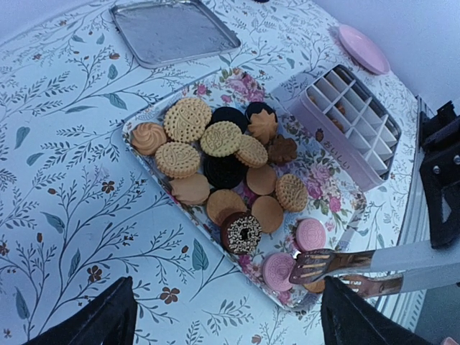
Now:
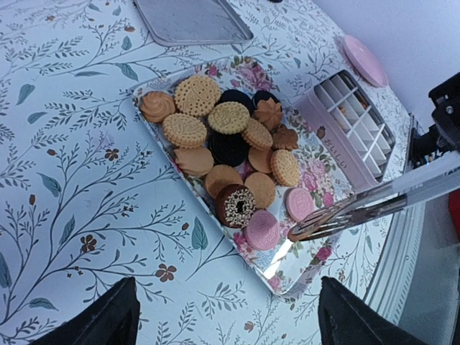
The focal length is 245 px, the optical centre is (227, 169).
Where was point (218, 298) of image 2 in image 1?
[223, 315]
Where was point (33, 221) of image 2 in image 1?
[42, 257]
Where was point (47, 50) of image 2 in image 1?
[37, 90]
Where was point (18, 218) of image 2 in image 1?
[29, 256]
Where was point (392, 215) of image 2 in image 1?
[404, 208]
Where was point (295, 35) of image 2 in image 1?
[287, 34]
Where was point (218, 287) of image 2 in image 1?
[222, 305]
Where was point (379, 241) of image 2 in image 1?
[392, 238]
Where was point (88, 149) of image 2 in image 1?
[85, 185]
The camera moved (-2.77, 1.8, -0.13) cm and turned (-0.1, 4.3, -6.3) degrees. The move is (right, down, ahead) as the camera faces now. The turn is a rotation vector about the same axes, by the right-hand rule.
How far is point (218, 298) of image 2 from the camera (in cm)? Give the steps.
Same point in image 1: (223, 315)
Lens distortion: too large to triangulate
Depth ~ 21.8 cm
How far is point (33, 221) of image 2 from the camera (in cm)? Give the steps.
Same point in image 1: (42, 257)
Lens distortion: too large to triangulate
Depth ~ 16.9 cm
